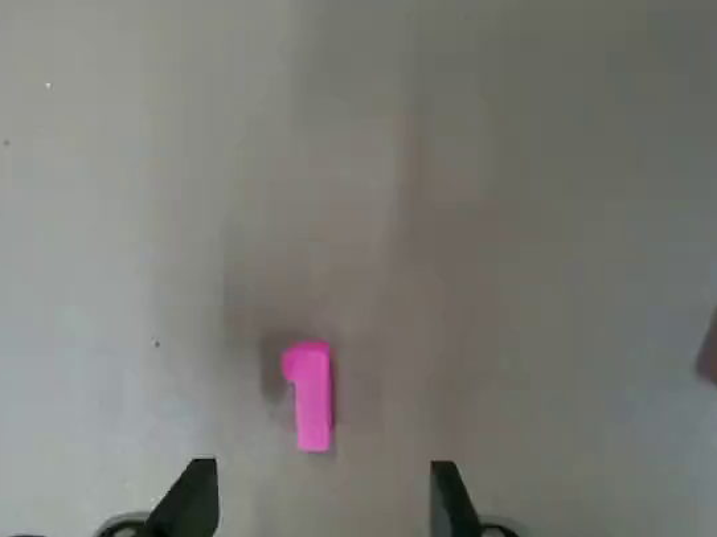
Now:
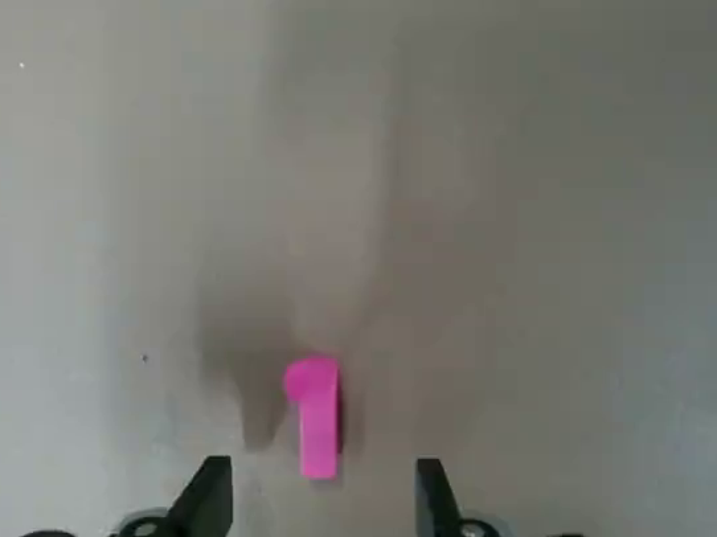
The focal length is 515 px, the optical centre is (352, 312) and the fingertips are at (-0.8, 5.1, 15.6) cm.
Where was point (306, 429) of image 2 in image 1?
[301, 407]
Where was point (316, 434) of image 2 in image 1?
[311, 412]
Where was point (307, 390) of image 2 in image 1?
[302, 372]
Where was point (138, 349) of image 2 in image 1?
[150, 336]
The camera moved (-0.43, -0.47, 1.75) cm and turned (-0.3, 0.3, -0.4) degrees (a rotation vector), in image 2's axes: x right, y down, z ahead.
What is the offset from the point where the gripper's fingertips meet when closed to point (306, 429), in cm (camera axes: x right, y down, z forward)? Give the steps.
In image 1: (301, 407)
Lens distortion: small
Without the rotation = (301, 407) rotated by (0.3, -0.3, 0.4) degrees = (298, 404)
Disparity in y = 404 - 429 = -25 px
Pixels from centre = 404 - 312 = 92 px
Depth = (focal length * move down - pixels from centre * move ahead) / disparity = (515 * (-0.47) - 92 * 1.75) / (-25) = (-242.05 - 161) / (-25) = -403.05 / (-25) = 16.1 cm
Right of the camera = (x - centre x) * depth / focal length = (306 - 352) * 16.1 / 515 = -1.4 cm
Down from the camera = (y - centre y) * depth / focal length = (429 - 312) * 16.1 / 515 = 3.7 cm
Offset = (right, down, depth) - fingertips = (-1.4, 3.7, 16.1) - (-0.8, 5.1, 15.6) = (-0.6, -1.4, 0.5) cm
Between the fingers? maybe
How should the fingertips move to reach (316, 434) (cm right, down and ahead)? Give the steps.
In image 1: (311, 412)
Lens distortion: small
Without the rotation = (311, 412) rotated by (0.3, -0.3, 0.4) degrees = (308, 409)
Disparity in y = 409 - 434 = -25 px
Pixels from centre = 409 - 312 = 97 px
Depth = (focal length * move down - pixels from centre * move ahead) / disparity = (515 * (-0.47) - 97 * 1.75) / (-25) = (-242.05 - 169.75) / (-25) = -411.8 / (-25) = 16.5 cm
Right of the camera = (x - centre x) * depth / focal length = (316 - 352) * 16.5 / 515 = -1.2 cm
Down from the camera = (y - centre y) * depth / focal length = (434 - 312) * 16.5 / 515 = 3.9 cm
Offset = (right, down, depth) - fingertips = (-1.2, 3.9, 16.5) - (-0.8, 5.1, 15.6) = (-0.4, -1.2, 0.9) cm
Between the fingers? maybe
